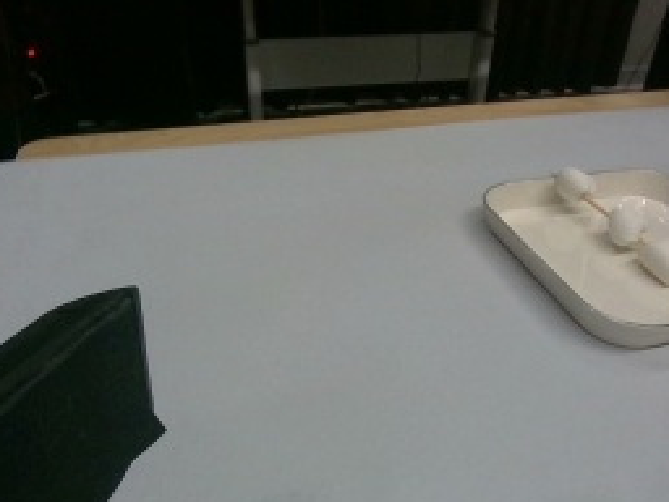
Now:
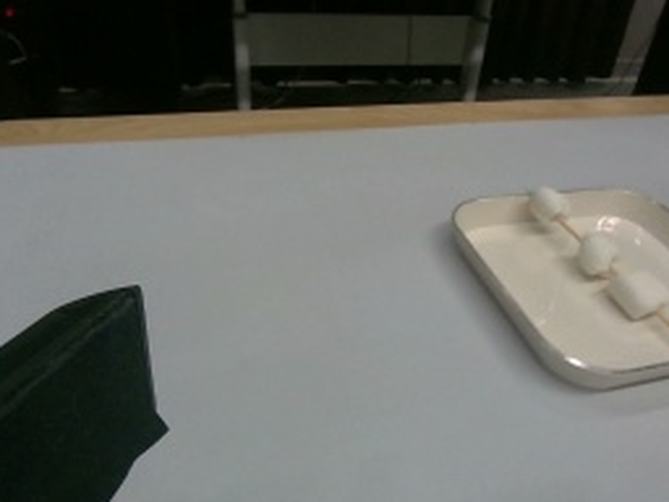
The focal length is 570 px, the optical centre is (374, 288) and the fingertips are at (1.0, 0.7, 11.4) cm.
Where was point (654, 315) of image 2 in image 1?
out of view
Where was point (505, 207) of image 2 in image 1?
[533, 191]
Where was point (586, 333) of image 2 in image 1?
[623, 298]
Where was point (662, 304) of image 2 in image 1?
out of view
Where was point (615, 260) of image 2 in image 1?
[644, 231]
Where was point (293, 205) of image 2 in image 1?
[328, 197]
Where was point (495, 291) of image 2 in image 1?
[530, 264]
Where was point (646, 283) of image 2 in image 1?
out of view
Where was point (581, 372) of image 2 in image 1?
[621, 330]
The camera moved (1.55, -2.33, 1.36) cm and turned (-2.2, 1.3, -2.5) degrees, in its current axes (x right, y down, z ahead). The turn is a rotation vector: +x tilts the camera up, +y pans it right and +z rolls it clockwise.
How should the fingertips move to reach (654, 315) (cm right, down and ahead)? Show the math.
Same point in image 1: out of view, so can't triangulate
Estimated depth: about 30.5 cm
Right of the camera = (x - centre x) * depth / focal length = (654 - 374) * 30.5 / 570 = 15.0 cm
Down from the camera = (y - centre y) * depth / focal length = (315 - 288) * 30.5 / 570 = 1.4 cm
From the fingertips = (right, down, depth) - fingertips = (15.0, 1.4, 30.5) - (1.0, 0.7, 11.4) = (14.0, 0.7, 19.1) cm
Between the fingers? no
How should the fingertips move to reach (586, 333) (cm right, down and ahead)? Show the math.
Same point in image 1: (623, 298)
Lens distortion: small
Without the rotation = (623, 298) rotated by (2.2, -1.3, 2.5) degrees = (607, 287)
Parallax in y = 287 - 333 = -46 px
Pixels from centre = 287 - 288 = -1 px
Depth = (focal length * move down - pixels from centre * move ahead) / parallax = (570 * (-2.33) - (-1) * 1.36) / (-46) = (-1328.1 - (-1.36)) / (-46) = -1326.74 / (-46) = 28.8 cm
Right of the camera: about 10.9 cm
Down from the camera: about 2.3 cm
From the fingertips = (right, down, depth) - fingertips = (10.9, 2.3, 28.8) - (1.0, 0.7, 11.4) = (9.9, 1.6, 17.4) cm
Between the fingers? no
